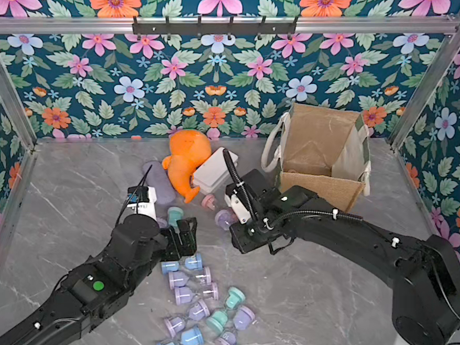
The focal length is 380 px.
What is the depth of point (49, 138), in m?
1.273
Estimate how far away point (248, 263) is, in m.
0.965
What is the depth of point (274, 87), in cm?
112.3
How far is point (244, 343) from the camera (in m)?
0.839
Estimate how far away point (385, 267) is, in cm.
50.1
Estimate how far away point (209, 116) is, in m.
1.204
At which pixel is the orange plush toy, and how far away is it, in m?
(189, 149), 1.103 m
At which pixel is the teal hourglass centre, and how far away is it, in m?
(236, 296), 0.883 m
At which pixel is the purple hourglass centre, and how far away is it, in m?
(175, 324), 0.832 m
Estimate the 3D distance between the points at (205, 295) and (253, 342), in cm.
14.7
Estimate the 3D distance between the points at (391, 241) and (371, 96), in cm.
75.5
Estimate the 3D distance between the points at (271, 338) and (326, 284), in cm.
19.6
